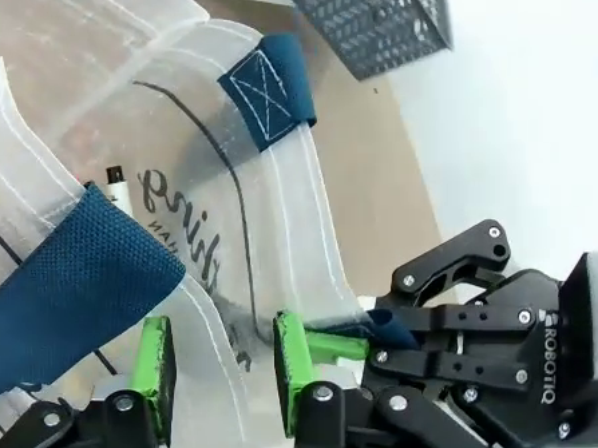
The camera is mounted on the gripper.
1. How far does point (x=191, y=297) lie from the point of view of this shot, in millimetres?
Estimated at 142 millimeters.
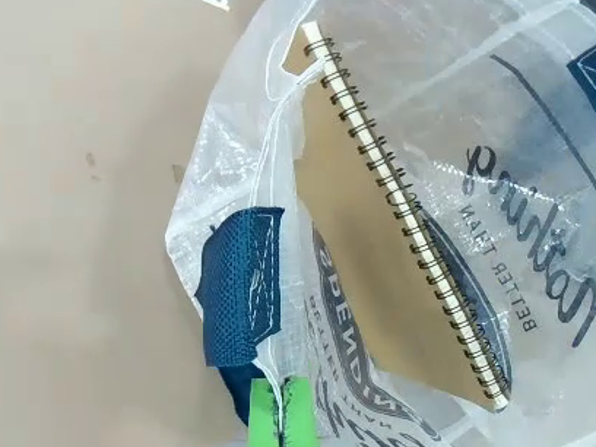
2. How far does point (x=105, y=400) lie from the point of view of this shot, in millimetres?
Estimated at 312 millimeters.
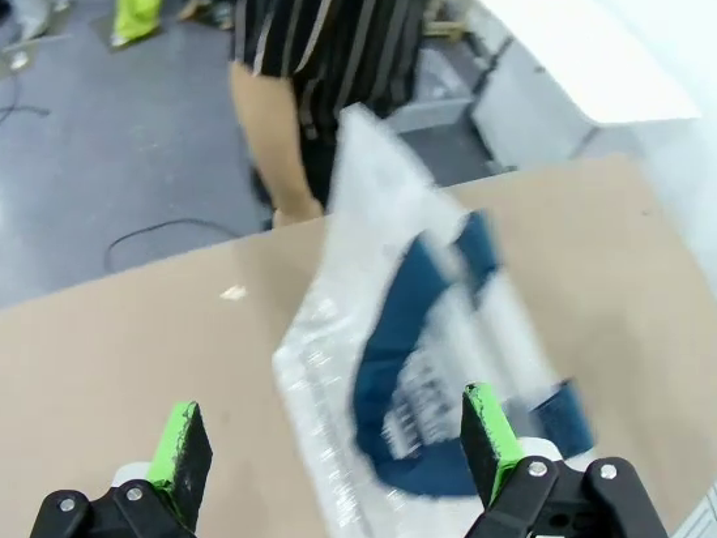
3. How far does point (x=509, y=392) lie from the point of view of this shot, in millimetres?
Estimated at 267 millimeters.
